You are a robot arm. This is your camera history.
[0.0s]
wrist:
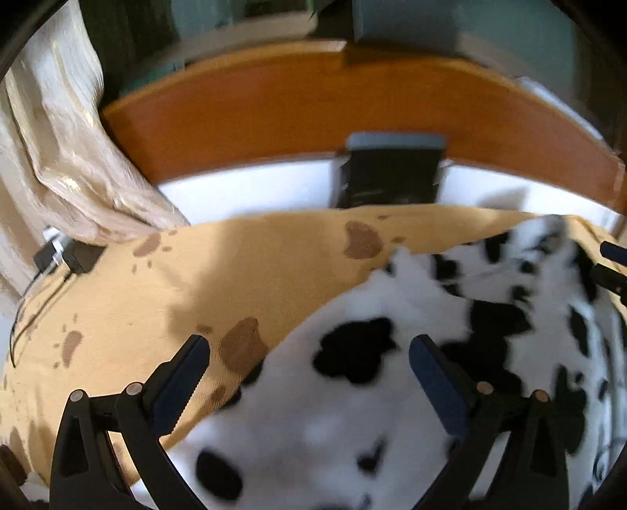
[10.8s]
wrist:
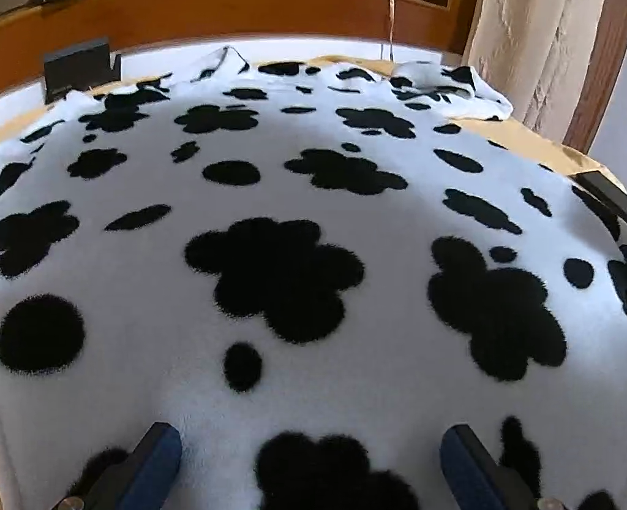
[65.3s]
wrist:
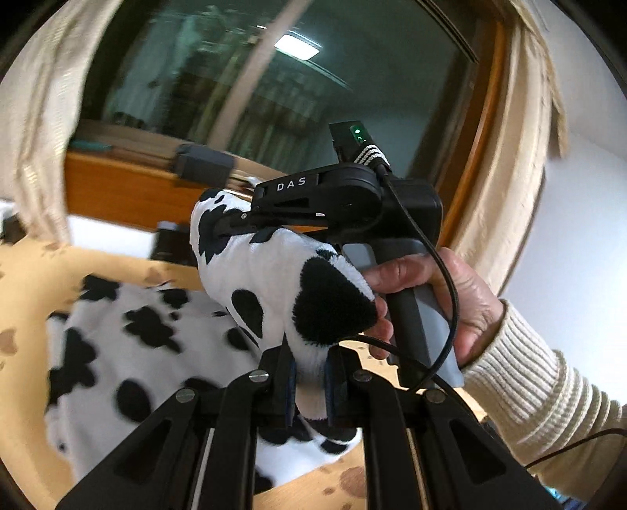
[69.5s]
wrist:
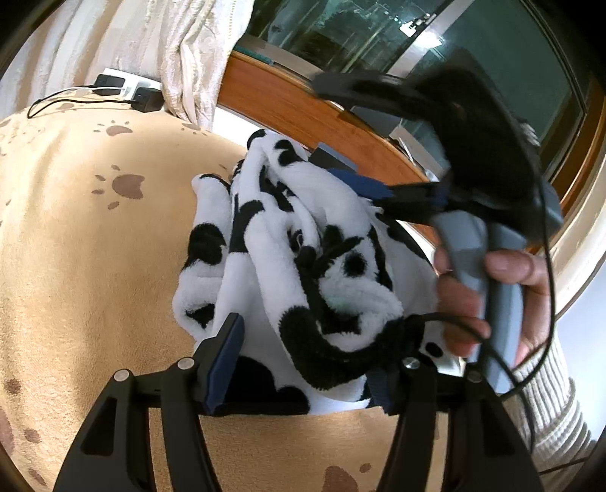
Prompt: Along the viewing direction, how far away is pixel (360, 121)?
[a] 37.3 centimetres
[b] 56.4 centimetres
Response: a

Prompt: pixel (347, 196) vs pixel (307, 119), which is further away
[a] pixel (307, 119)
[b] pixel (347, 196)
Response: a

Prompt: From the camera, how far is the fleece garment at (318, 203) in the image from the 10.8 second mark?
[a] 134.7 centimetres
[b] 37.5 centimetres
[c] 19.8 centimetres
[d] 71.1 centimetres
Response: c

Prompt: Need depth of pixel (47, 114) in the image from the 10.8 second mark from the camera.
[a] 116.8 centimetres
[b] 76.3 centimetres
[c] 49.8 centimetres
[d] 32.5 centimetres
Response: d

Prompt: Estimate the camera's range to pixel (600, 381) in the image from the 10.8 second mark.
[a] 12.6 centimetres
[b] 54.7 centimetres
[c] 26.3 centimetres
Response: a

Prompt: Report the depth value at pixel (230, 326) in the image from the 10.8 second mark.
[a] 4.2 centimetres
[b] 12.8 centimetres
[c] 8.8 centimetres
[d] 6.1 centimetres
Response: b

